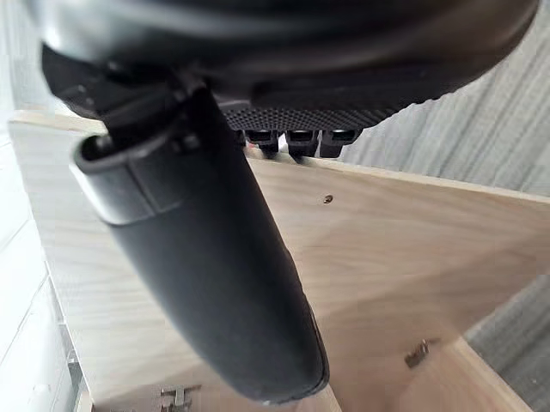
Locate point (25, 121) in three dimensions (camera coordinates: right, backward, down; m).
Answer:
(-0.150, -0.150, -0.051)

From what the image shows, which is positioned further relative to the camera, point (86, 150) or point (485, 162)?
point (485, 162)

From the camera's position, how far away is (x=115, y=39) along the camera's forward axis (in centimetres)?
4.0

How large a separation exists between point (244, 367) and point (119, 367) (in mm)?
368

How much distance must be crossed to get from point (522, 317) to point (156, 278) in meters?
0.780

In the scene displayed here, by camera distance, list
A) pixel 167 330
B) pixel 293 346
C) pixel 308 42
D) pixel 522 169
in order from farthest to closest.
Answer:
1. pixel 522 169
2. pixel 167 330
3. pixel 293 346
4. pixel 308 42

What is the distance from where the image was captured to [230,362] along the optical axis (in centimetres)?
6.2

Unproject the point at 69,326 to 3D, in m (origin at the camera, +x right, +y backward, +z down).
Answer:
(-0.224, -0.273, 0.125)

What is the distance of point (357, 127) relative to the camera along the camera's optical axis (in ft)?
0.242

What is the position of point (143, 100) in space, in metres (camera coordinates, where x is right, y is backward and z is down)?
(-0.023, -0.044, -0.018)

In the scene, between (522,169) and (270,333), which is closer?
(270,333)

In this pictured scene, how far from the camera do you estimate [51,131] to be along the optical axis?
154mm

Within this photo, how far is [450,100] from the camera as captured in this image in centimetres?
75.4

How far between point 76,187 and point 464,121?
87.0 cm

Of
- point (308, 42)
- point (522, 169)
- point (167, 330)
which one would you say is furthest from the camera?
point (522, 169)

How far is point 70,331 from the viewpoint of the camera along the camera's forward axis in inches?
10.94

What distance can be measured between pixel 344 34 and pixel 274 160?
128mm

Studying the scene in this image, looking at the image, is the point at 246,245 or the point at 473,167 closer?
the point at 246,245

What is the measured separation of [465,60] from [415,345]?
0.580 metres

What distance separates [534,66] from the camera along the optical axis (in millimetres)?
577

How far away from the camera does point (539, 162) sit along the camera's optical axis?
562 mm

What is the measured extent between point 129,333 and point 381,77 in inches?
14.25

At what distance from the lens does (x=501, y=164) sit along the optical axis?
632 millimetres
